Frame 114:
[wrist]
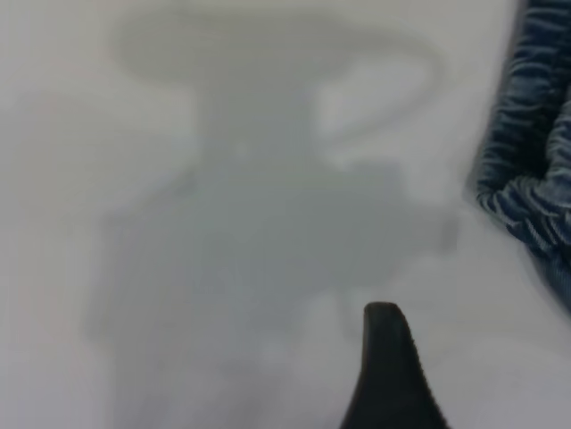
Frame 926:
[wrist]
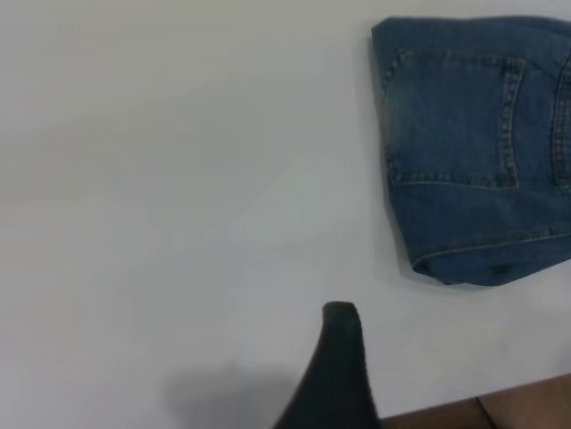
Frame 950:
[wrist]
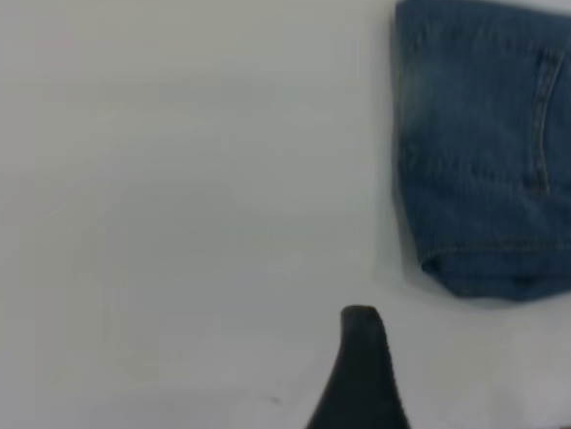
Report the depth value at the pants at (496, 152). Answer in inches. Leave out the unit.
17.5
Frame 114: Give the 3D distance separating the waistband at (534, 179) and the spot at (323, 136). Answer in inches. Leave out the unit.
3.6
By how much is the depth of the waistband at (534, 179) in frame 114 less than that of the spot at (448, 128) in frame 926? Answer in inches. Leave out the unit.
9.6
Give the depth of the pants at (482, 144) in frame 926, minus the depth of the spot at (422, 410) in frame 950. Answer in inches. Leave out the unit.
3.0
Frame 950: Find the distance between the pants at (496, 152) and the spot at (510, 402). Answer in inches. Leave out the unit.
7.1
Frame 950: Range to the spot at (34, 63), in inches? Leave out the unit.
17.5
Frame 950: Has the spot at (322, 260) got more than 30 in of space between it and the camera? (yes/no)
No.
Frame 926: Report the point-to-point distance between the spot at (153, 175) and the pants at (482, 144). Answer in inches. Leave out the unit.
11.2
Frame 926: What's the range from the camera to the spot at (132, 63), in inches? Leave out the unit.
19.4
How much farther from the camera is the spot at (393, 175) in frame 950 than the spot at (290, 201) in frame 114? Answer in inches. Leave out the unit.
8.5
